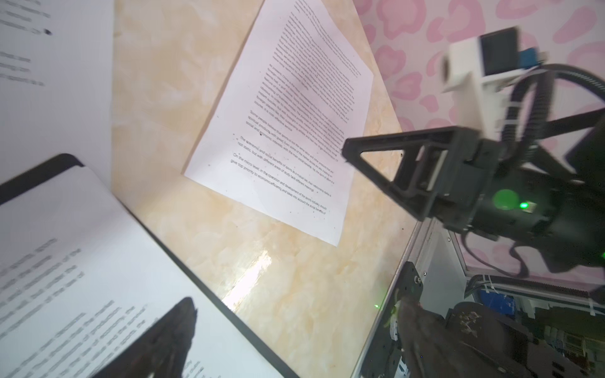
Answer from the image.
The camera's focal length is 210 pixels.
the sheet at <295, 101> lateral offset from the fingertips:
right by 3mm
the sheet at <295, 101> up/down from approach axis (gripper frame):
up by 60mm
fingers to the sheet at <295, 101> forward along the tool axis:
222mm
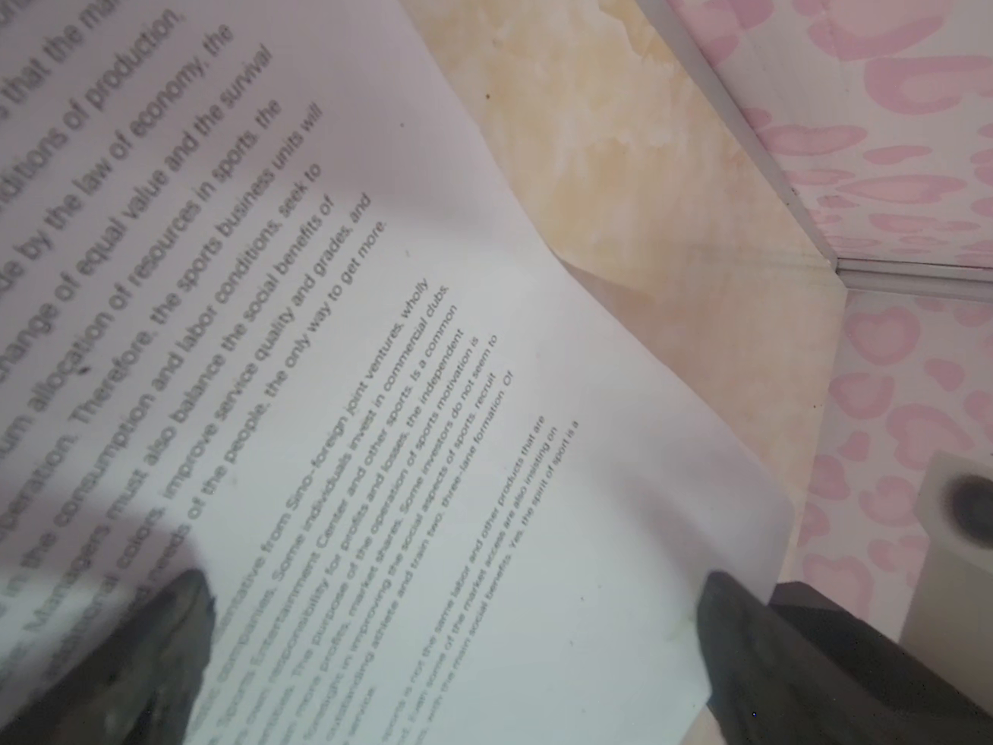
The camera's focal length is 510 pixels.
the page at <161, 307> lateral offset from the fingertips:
left by 48mm
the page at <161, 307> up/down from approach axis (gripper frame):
up by 49mm
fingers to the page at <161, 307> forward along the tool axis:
16mm
